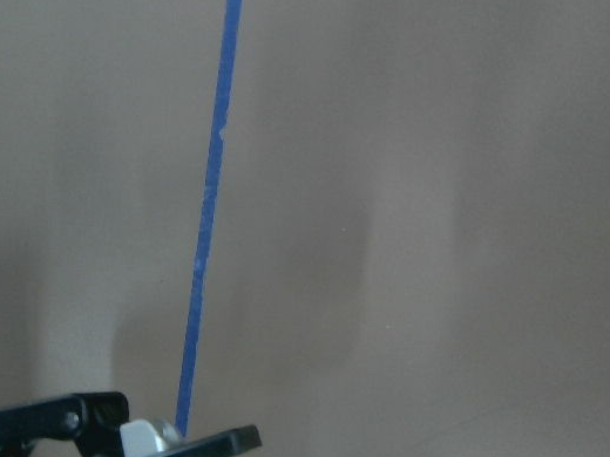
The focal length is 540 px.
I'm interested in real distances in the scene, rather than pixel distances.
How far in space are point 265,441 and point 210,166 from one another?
6.57 inches

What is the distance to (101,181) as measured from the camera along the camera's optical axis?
1.159 feet

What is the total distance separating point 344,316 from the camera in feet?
0.964

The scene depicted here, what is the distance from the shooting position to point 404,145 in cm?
26.6

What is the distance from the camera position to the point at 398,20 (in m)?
0.259

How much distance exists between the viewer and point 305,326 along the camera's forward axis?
30.5 cm

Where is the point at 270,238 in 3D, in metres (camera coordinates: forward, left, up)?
(0.306, 0.020, -0.006)

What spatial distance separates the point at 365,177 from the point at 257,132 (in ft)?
0.222

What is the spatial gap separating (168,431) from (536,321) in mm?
172

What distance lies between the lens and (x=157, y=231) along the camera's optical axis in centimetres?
34.0

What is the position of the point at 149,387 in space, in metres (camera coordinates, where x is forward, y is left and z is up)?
(0.361, 0.104, -0.106)

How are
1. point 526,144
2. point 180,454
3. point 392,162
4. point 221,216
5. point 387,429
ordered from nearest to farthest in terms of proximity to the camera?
point 180,454, point 526,144, point 392,162, point 387,429, point 221,216

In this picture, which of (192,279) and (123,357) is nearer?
(192,279)

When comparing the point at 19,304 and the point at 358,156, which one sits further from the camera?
the point at 19,304

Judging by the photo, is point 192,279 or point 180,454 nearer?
point 180,454

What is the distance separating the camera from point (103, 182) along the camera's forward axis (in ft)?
1.158

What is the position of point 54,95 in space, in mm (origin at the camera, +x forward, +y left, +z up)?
(361, 170, 90)

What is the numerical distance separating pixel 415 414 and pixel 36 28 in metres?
0.341

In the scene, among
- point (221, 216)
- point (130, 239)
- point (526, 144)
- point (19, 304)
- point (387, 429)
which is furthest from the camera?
point (19, 304)

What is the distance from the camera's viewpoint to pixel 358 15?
0.875 ft

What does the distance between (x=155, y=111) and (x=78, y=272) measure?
131 mm

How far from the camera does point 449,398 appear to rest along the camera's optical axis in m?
0.276

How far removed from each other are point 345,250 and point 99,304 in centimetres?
18.8
